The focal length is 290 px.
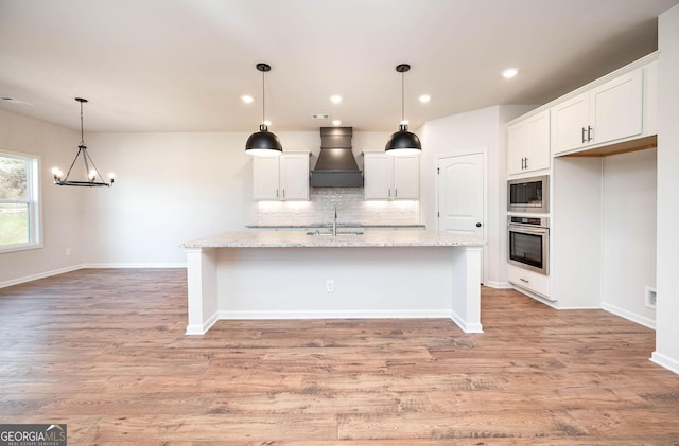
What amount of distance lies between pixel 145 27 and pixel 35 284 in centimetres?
441

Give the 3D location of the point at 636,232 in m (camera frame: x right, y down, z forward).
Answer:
(2.96, 0.10, 2.88)

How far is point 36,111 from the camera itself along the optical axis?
4227 mm

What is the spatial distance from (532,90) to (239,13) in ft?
11.1

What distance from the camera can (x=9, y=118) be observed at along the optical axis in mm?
4211

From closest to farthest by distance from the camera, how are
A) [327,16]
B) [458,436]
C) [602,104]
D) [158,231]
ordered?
[458,436] → [327,16] → [602,104] → [158,231]

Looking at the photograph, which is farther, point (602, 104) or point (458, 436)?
point (602, 104)

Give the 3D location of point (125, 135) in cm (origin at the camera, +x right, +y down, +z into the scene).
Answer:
(-402, -166, 545)

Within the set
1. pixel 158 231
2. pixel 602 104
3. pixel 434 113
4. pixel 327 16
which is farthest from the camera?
pixel 158 231

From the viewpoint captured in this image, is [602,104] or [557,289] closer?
[602,104]

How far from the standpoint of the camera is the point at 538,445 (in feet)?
4.55

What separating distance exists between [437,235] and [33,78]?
185 inches

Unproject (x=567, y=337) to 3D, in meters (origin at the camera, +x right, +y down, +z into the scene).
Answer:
(1.99, 1.00, 2.53)

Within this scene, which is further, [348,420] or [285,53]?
[285,53]

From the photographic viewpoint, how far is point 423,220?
5098 millimetres

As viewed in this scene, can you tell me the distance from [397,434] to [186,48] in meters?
3.28

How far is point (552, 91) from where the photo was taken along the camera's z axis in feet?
11.7

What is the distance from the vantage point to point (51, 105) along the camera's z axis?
156 inches

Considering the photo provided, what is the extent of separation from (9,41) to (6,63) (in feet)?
1.80

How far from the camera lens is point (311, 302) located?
3010 millimetres

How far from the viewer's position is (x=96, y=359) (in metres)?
2.20

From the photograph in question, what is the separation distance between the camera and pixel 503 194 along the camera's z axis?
13.3 ft

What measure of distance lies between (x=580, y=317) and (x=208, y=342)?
3645 mm
